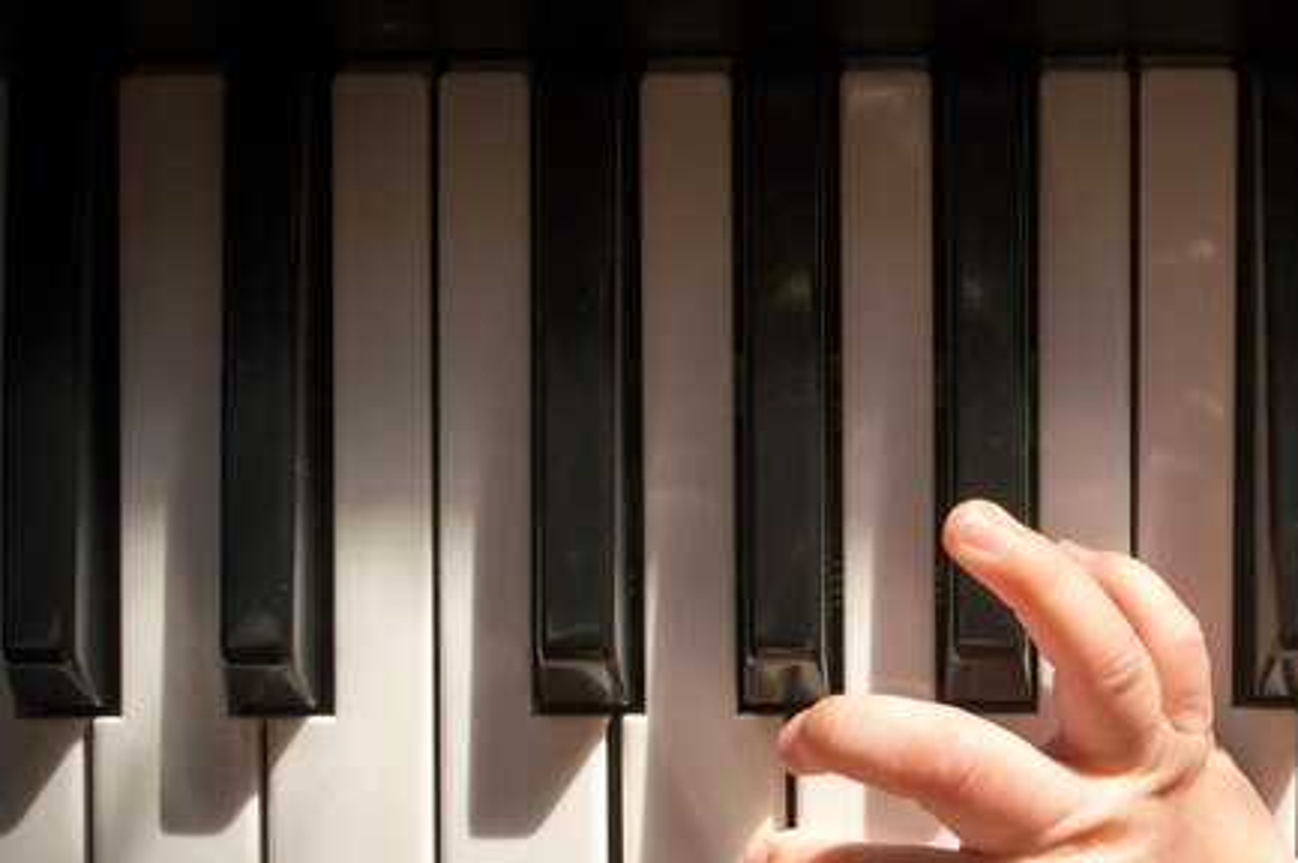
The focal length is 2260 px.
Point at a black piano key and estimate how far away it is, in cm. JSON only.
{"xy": [586, 391], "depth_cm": 29.6}
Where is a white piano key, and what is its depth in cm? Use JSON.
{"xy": [493, 645], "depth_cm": 30.6}
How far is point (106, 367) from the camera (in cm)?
30.5
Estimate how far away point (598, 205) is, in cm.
29.9
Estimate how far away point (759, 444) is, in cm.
29.7
